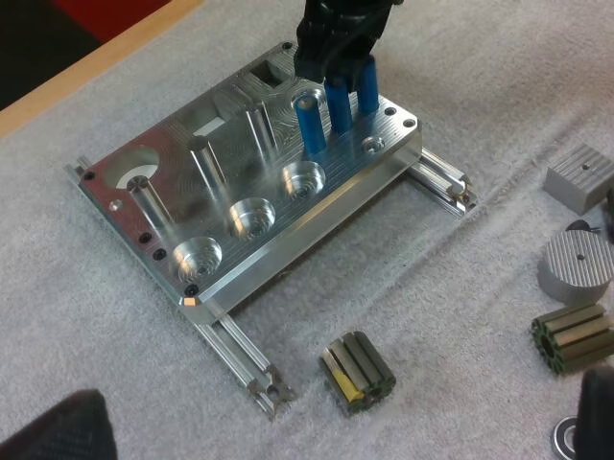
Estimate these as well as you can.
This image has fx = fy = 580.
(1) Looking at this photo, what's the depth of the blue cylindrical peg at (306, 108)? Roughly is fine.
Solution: ~433 mm
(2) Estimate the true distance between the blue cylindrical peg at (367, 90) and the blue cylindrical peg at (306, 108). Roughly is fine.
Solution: ~60 mm
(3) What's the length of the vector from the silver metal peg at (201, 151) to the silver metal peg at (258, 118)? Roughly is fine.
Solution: ~54 mm
